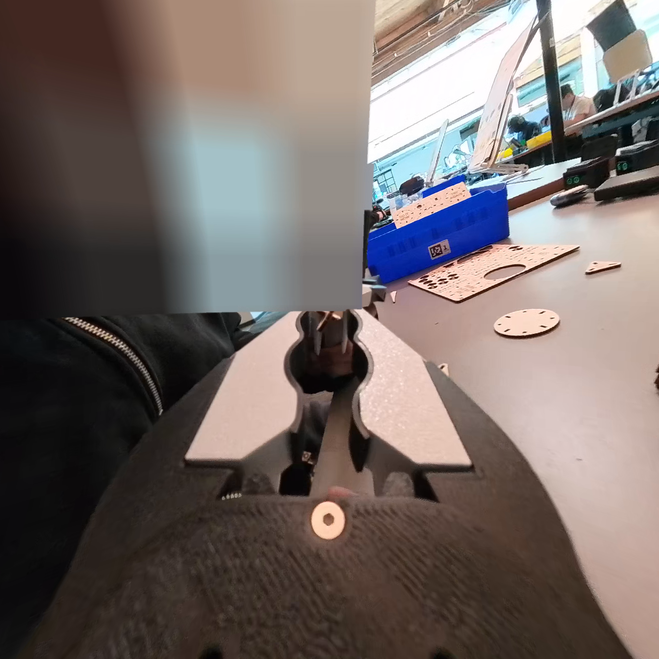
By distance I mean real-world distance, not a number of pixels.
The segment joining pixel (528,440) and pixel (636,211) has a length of 0.477 m.
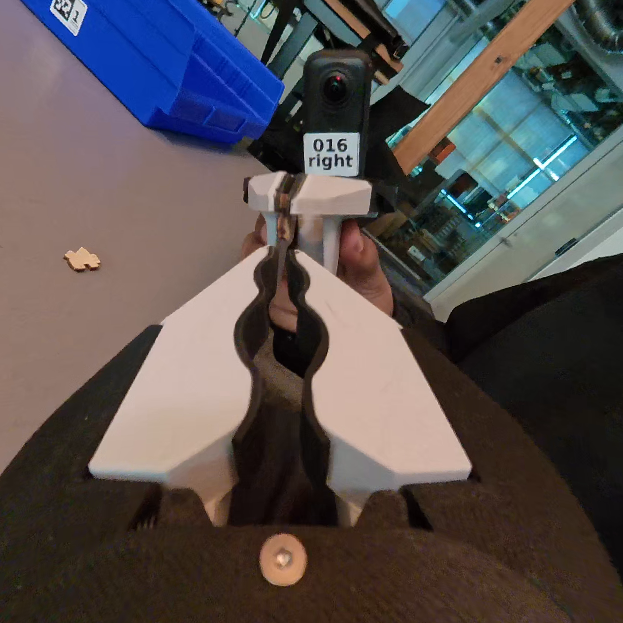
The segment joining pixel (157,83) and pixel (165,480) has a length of 0.386 m.
